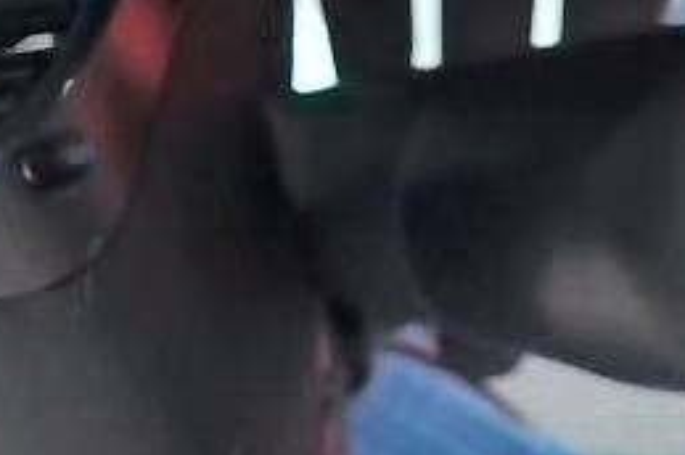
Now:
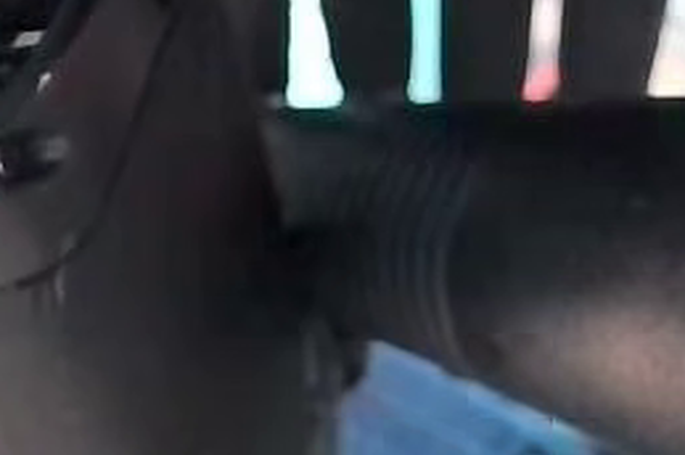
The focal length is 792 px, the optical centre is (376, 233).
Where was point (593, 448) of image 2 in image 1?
out of view
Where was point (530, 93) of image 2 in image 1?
hidden
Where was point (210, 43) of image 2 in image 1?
on the gripper
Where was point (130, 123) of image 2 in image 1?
on the gripper
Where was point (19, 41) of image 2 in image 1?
on the gripper
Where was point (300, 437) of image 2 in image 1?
on the gripper
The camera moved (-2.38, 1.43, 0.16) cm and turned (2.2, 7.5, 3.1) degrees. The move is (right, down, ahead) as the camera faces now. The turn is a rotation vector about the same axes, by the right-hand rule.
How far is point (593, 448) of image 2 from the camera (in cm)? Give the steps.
Match in image 1: out of view, so can't triangulate
Depth ≈ 22.9 cm
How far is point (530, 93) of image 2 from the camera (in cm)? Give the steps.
Match in image 1: hidden, so can't triangulate
Depth ≈ 11.8 cm
